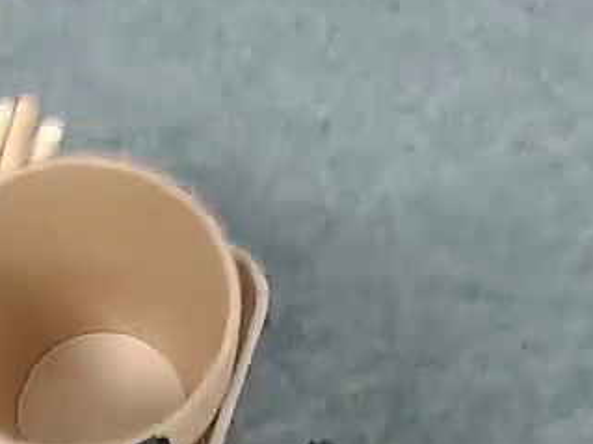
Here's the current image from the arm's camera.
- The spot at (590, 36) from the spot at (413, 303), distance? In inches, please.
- Around 7.9in.
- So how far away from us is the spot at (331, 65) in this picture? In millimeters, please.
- Around 455mm.
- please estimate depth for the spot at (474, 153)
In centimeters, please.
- Around 44.3cm.
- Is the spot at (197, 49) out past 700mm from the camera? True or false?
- False.
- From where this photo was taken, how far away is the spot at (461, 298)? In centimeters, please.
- Around 40.2cm.
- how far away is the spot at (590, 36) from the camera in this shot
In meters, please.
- Around 0.494m.
